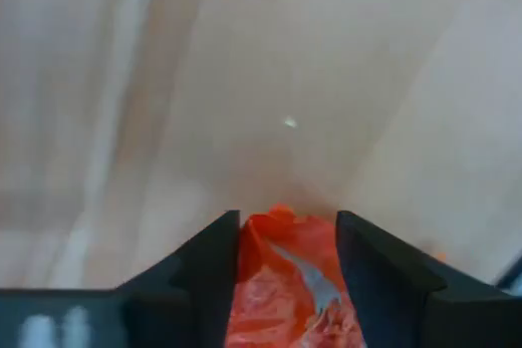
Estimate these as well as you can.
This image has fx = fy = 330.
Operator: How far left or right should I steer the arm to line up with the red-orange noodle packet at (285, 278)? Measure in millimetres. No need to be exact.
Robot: The left/right gap between the gripper fingers and the red-orange noodle packet at (285, 278) measures 3 mm to the left.
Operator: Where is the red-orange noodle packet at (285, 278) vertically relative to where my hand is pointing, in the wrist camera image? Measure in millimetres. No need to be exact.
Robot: In gripper coordinates, the vertical delta from the gripper's pointing axis to the red-orange noodle packet at (285, 278) is 12 mm down.
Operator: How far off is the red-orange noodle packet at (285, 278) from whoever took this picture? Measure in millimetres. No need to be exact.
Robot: The red-orange noodle packet at (285, 278) sits 103 mm from the camera.
